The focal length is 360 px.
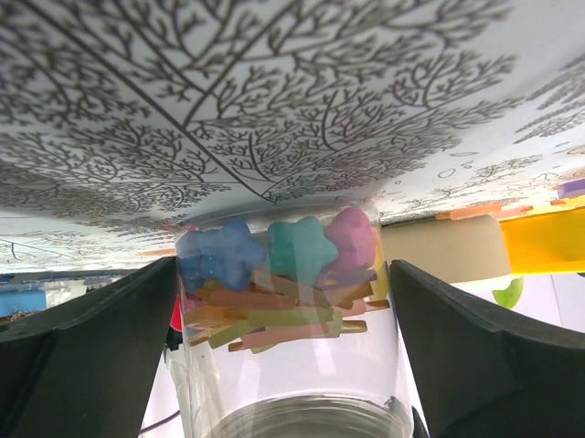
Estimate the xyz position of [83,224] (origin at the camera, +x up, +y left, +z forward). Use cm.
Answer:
(-0.1, 6.2, 11.0)

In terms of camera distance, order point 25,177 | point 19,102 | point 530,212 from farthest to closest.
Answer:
point 530,212 → point 25,177 → point 19,102

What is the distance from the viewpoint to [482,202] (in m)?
0.19

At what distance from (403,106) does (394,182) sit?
0.06 m

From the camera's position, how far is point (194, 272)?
12.6cm

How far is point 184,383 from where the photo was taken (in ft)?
1.82

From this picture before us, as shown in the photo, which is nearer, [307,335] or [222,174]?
[222,174]

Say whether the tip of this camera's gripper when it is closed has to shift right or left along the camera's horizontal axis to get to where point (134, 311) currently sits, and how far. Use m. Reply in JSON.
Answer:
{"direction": "left", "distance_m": 0.044}

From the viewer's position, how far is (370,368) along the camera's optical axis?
0.12m

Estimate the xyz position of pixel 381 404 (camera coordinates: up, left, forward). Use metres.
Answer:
(-0.063, -0.033, 0.124)

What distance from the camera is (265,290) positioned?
115 millimetres

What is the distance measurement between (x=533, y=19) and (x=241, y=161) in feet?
0.16

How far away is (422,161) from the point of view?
0.09m

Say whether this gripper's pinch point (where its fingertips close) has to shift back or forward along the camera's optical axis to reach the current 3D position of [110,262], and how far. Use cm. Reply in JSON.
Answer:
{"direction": "forward", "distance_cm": 12.5}

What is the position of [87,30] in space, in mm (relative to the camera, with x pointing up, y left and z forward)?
(16, 16, 29)

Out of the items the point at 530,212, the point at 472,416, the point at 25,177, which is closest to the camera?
the point at 25,177

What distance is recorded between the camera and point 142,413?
0.377ft

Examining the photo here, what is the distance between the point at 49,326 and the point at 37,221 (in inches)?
1.41

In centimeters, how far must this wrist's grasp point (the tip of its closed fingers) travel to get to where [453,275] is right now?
13.3

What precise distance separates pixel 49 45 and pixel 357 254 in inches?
4.19

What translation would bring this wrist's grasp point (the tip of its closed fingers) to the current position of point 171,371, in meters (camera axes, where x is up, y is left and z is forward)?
(-0.222, 0.181, 0.422)

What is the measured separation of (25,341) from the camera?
6.3cm

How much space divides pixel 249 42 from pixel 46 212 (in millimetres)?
80

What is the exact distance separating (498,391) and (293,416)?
0.07m

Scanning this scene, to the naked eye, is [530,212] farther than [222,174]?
Yes

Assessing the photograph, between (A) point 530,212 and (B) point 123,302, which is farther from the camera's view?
(A) point 530,212

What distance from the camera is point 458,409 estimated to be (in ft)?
0.29
